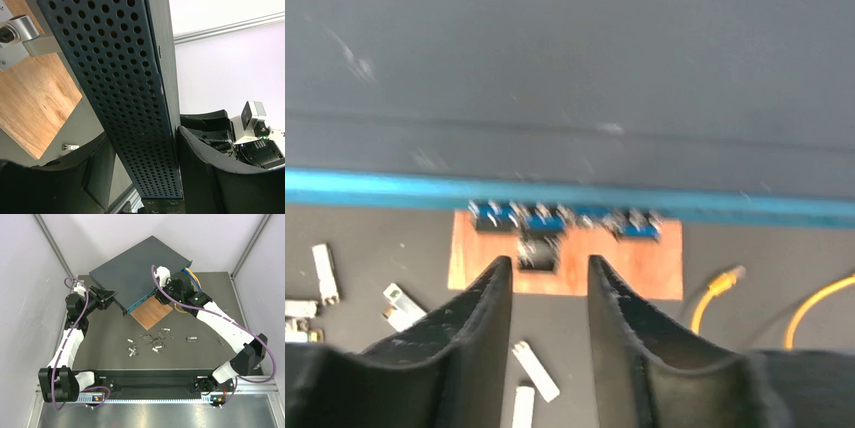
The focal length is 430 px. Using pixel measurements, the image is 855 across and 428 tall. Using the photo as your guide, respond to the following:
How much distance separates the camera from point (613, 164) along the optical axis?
4.81 inches

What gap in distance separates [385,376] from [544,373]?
37.1 cm

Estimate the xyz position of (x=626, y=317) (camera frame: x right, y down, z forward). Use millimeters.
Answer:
(12, 22, 92)

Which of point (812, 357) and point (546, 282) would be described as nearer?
point (812, 357)

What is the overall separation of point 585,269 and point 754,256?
0.176 metres

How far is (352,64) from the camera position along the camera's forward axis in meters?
0.115

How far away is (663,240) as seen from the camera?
422 millimetres

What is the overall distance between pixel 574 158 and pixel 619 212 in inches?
0.88

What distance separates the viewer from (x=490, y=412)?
0.311 ft

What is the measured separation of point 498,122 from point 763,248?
392 millimetres

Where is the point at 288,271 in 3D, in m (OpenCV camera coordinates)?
(-0.259, 0.054, 0.386)

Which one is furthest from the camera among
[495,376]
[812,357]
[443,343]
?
[495,376]

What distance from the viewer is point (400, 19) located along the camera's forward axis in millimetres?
119

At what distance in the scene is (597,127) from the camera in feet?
0.404

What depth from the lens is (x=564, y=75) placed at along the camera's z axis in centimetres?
12.4

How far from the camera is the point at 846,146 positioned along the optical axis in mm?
134

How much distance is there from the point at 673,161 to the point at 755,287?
0.354m

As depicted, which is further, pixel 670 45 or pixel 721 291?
pixel 721 291

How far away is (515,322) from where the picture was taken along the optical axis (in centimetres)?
40.0

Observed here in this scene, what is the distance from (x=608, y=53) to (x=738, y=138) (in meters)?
0.047

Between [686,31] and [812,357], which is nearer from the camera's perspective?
[812,357]

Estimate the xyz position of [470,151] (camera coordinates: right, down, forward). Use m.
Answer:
(-0.027, -0.017, 0.117)

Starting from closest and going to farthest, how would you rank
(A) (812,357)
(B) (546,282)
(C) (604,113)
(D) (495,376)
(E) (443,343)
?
(A) (812,357) → (E) (443,343) → (D) (495,376) → (C) (604,113) → (B) (546,282)
